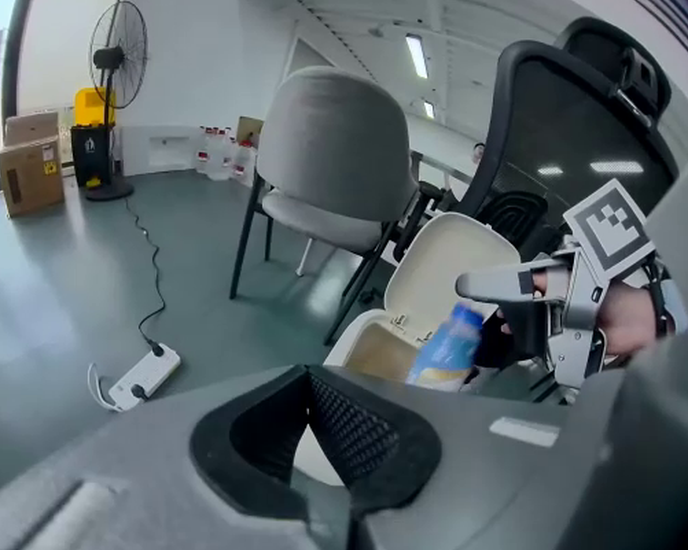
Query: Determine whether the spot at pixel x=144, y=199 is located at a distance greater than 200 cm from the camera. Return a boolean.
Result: false
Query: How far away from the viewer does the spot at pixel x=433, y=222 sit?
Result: 32.2 cm
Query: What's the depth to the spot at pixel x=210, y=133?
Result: 165.7 cm
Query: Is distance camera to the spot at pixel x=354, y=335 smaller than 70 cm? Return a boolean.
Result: true
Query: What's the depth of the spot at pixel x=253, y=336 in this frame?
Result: 69.3 cm
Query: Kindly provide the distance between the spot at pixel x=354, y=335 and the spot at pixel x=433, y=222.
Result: 22.2 cm
